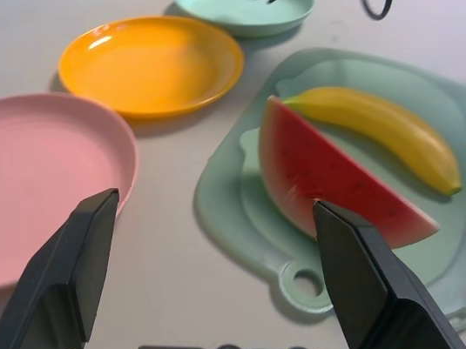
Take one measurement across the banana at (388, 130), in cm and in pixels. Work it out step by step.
Real span ≈ 13.5 cm
Edges: (314, 89), (458, 170)
Span in pixels = √((458 - 314)² + (170 - 89)²) = 165 px
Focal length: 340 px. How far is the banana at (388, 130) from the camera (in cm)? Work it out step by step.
Distance from the camera = focal length · real span / span in pixels = 340 · 13.5 / 165 = 27.8 cm
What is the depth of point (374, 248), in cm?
9.1
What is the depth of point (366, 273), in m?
0.088
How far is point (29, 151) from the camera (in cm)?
31.1
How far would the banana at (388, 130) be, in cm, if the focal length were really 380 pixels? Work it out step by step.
Distance from the camera = focal length · real span / span in pixels = 380 · 13.5 / 165 = 31.1 cm
